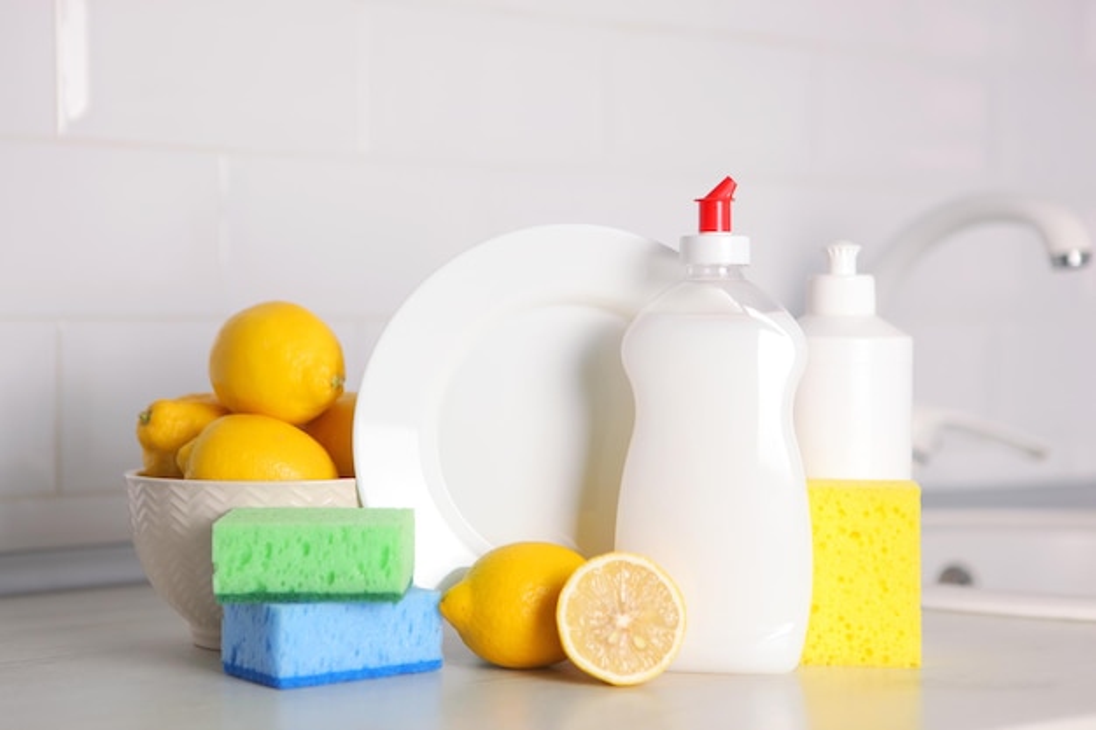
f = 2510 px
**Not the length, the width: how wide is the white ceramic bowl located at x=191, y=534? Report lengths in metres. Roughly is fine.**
0.11 metres.

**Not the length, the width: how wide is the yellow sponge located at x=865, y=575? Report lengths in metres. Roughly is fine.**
0.05 metres.

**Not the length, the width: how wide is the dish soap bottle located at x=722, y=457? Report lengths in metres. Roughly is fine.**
0.08 metres.

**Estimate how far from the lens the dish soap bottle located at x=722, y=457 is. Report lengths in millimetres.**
1211 millimetres.

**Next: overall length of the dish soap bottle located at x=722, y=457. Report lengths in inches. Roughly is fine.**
9 inches.

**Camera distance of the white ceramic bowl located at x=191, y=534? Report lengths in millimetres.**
1236 millimetres.

